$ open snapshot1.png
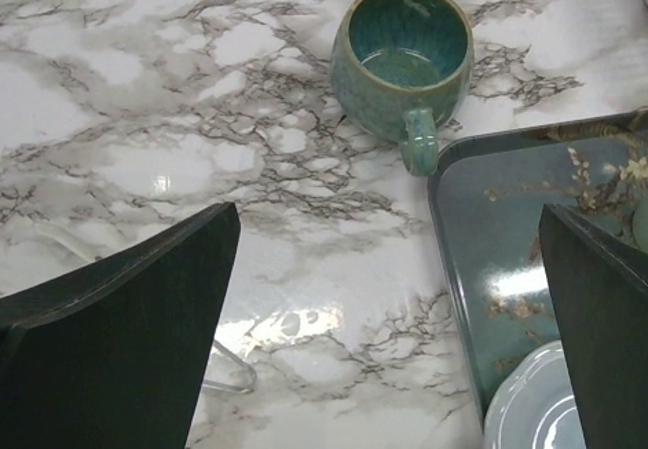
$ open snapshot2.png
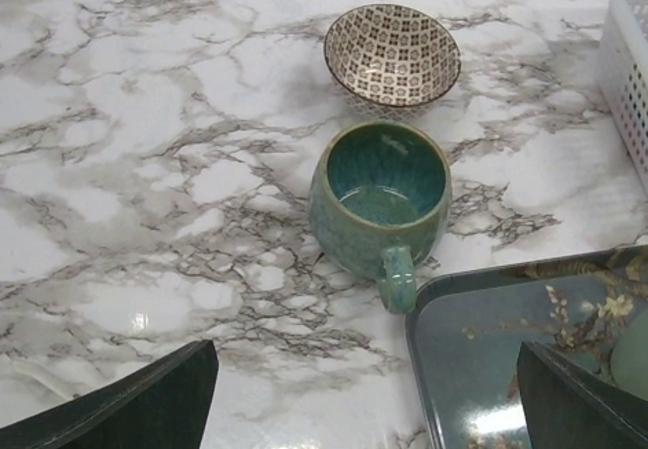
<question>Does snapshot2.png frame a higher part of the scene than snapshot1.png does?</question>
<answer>yes</answer>
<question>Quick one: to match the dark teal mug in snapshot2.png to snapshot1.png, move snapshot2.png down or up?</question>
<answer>up</answer>
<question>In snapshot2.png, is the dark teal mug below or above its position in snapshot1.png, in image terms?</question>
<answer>below</answer>
